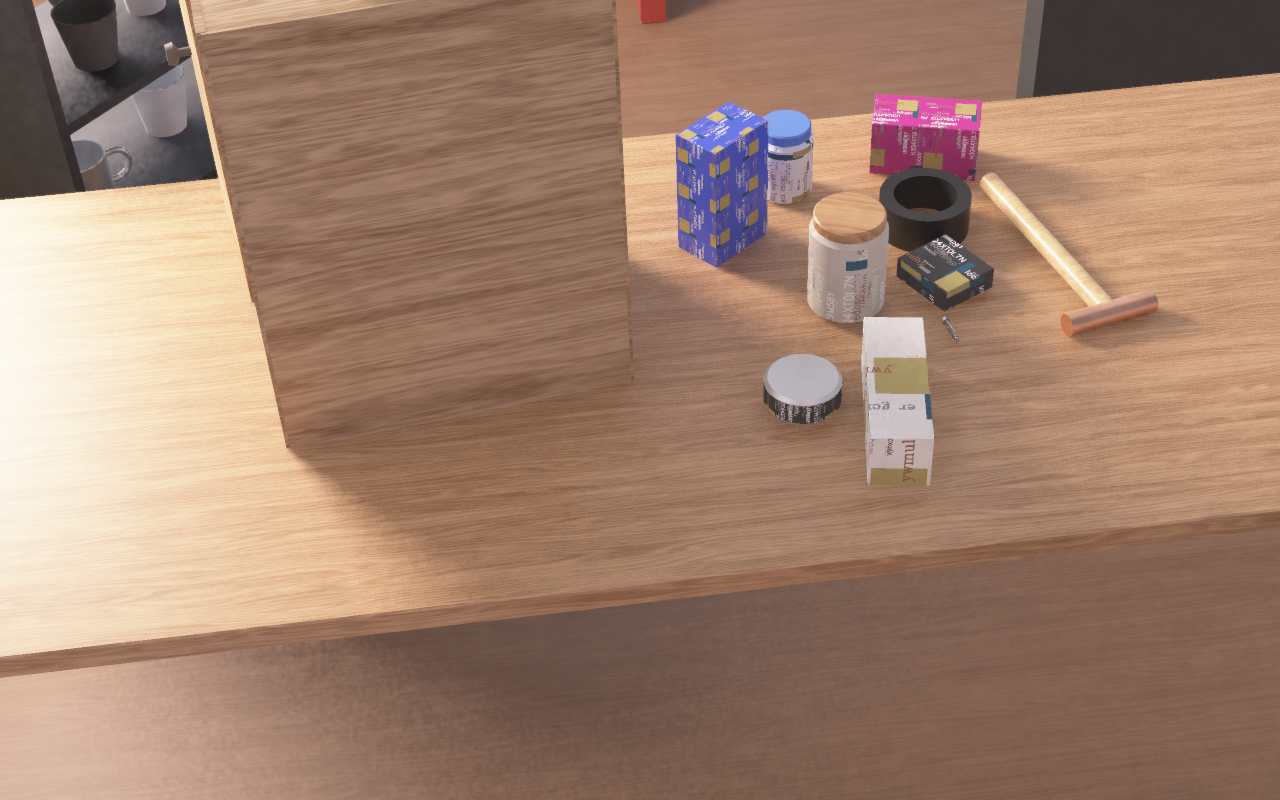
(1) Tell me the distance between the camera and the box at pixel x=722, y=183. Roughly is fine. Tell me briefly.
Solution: 2.2 meters from the camera.
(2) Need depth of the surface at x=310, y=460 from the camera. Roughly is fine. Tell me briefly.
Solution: The surface at x=310, y=460 sits about 2.0 meters away.
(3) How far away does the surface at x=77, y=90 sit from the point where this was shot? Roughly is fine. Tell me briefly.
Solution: Estimated at 2.6 meters.
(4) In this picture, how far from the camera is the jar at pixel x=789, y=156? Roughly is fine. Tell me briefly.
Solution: 2.3 meters.
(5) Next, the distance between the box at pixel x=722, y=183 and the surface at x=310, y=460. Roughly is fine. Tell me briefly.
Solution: Estimated: 0.6 meters.
